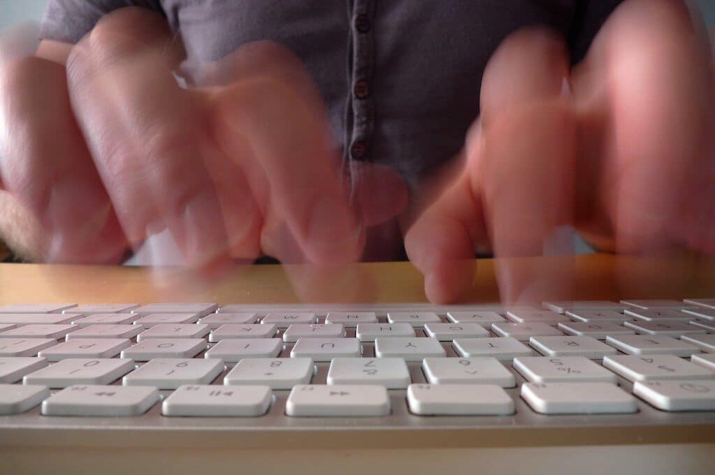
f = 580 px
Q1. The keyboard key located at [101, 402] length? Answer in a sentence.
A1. Lengthwise, the keyboard key located at [101, 402] comes in at around 16 millimetres.

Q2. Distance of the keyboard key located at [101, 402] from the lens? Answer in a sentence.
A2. The depth at the keyboard key located at [101, 402] is 82 millimetres.

